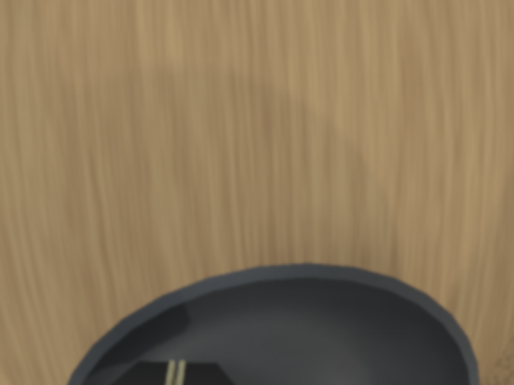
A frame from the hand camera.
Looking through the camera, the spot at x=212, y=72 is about four inches away.
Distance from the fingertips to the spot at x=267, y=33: three inches.
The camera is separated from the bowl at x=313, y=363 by four inches.
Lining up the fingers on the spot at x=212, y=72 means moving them zero inches to the right and three inches up.
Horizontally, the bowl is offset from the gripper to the right.
